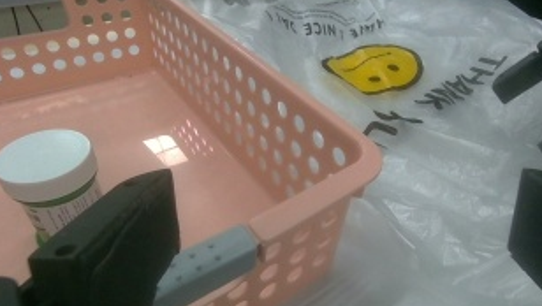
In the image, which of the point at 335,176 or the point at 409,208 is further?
the point at 409,208

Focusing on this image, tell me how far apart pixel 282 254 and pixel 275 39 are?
0.253 meters

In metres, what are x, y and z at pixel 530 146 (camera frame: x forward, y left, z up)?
(0.292, -0.211, 0.005)

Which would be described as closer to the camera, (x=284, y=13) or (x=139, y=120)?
(x=139, y=120)

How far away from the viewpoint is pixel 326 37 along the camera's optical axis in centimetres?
41.5

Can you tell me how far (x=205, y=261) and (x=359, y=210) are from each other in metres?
0.149

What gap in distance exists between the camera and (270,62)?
348 millimetres

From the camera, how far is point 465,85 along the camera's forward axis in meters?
0.362

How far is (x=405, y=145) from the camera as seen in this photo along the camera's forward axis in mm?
291

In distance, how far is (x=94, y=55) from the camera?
1.125 ft

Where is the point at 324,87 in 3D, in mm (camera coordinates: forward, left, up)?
(346, -49, 60)

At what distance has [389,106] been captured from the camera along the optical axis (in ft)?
1.081

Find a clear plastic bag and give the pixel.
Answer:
[460,171]

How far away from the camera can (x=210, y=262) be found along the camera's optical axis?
0.364ft

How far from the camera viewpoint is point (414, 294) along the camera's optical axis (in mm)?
195

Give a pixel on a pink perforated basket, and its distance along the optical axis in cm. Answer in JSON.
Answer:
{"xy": [284, 136], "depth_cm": 21.0}

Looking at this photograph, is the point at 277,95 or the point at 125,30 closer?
the point at 277,95

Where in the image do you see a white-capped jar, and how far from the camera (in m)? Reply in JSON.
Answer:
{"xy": [46, 174], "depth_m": 0.179}

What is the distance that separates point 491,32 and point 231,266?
0.476 metres

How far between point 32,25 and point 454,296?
1.538 m
